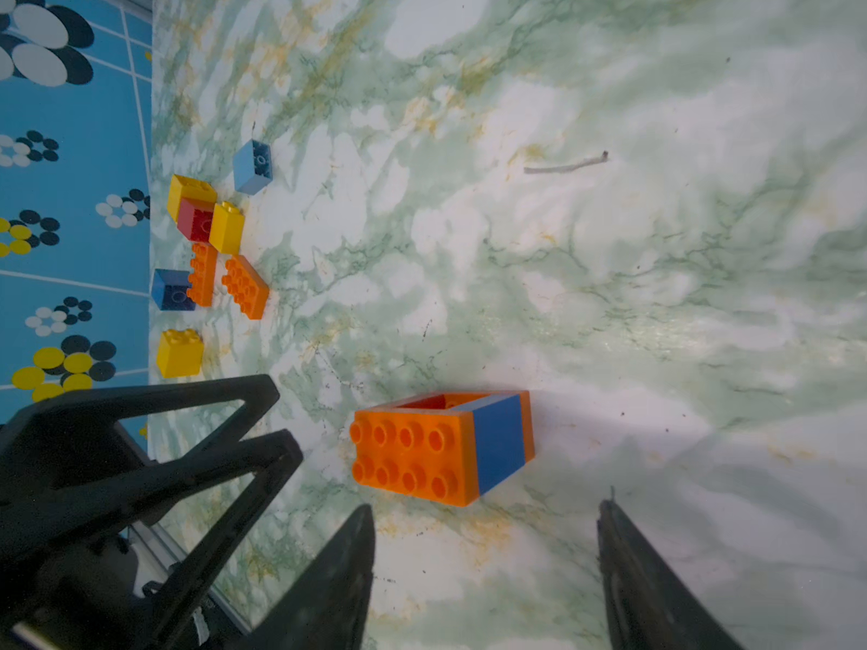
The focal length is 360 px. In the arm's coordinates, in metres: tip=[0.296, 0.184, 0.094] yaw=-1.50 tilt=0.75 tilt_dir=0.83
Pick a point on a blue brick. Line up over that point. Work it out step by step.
Blue brick: pixel (499, 444)
Going straight down, the gripper lands at: (588, 449)
Offset right in the image ≈ -0.029 m
Offset up in the image ≈ 0.004 m
Image right, in the arm's axes = (cos(yaw), sin(yaw)) = (cos(-1.50), sin(-1.50)) = (0.071, -0.997)
Image up, in the arm's axes = (-sin(yaw), cos(yaw)) = (0.997, 0.071)
Move = offset right * image right + offset up * image up = -0.029 * (0.071, -0.997) + 0.004 * (0.997, 0.071) = (0.002, 0.029) m
New position = tip + move = (0.296, 0.184) + (0.002, 0.029) = (0.298, 0.213) m
Length of the move = sqrt(0.002^2 + 0.029^2) = 0.029 m
Already lined up (within 0.02 m)? 0.029 >= 0.02, so no
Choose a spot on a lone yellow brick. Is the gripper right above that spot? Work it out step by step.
Lone yellow brick: pixel (180, 352)
Going straight down, the gripper lands at: (588, 449)
Offset right in the image ≈ -0.426 m
Offset up in the image ≈ 0.032 m
Image right, in the arm's axes = (cos(yaw), sin(yaw)) = (cos(-1.50), sin(-1.50)) = (0.071, -0.997)
Image up, in the arm's axes = (-sin(yaw), cos(yaw)) = (0.997, 0.071)
Move = offset right * image right + offset up * image up = -0.426 * (0.071, -0.997) + 0.032 * (0.997, 0.071) = (0.002, 0.427) m
New position = tip + move = (0.296, 0.184) + (0.002, 0.427) = (0.298, 0.611) m
Length of the move = sqrt(0.002^2 + 0.427^2) = 0.427 m
Lined up (within 0.02 m)? 0.427 >= 0.02, so no
